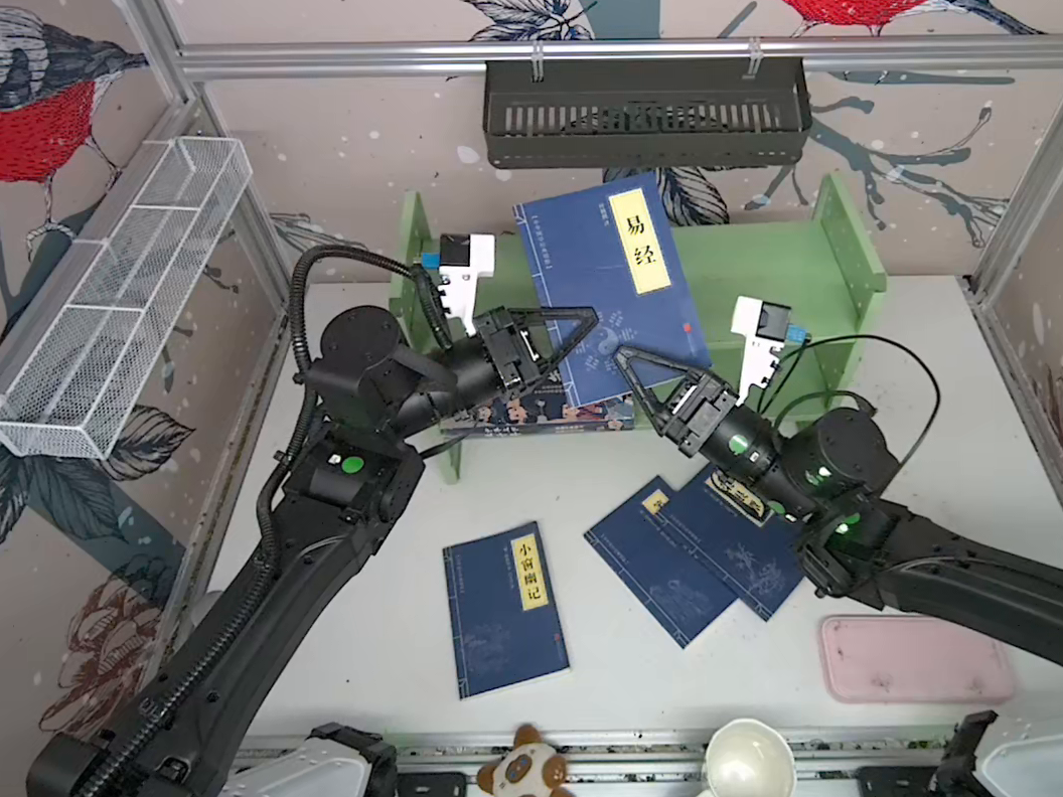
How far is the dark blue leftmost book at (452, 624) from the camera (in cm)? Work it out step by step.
Opposite edges: (442, 549), (461, 700)
True size: about 17.7 cm
Size in the image = sqrt((461 - 442)^2 + (700 - 549)^2) = 152 px
Focal length: about 730 px
Depth = focal length * true size / size in the image = 730 * 17.7 / 152 = 85.0 cm
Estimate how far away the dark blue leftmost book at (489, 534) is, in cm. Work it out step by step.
Opposite edges: (442, 549), (536, 519)
True size: about 12.2 cm
Size in the image = sqrt((536 - 442)^2 + (549 - 519)^2) = 99 px
Depth = focal length * true size / size in the image = 730 * 12.2 / 99 = 90.0 cm
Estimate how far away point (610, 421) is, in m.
0.884
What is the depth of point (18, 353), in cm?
67.4
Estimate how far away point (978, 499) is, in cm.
97.6
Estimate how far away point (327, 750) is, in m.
0.633
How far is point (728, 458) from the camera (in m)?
0.601
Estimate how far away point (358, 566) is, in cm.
52.6
